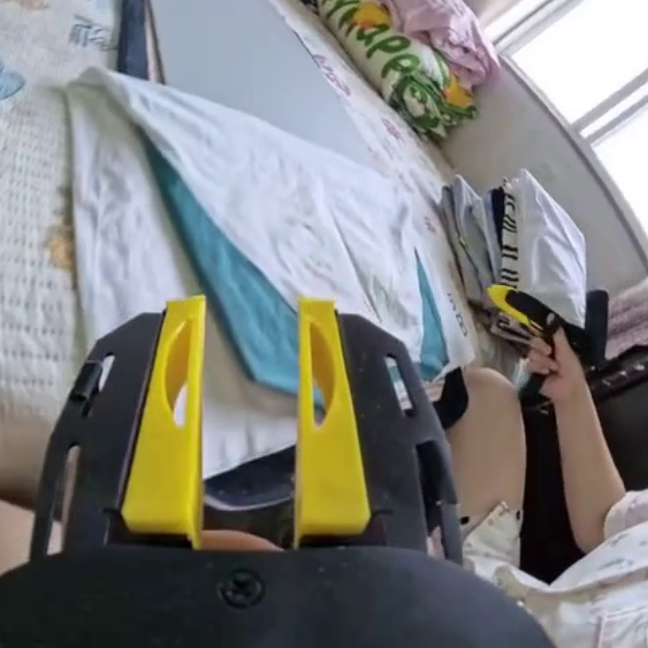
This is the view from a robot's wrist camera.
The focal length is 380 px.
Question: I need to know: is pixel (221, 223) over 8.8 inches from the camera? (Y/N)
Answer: Y.

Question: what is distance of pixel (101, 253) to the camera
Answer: 8.6 inches.

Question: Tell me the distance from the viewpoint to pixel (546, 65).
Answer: 66.8 inches.

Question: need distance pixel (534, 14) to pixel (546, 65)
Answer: 13.6 inches.

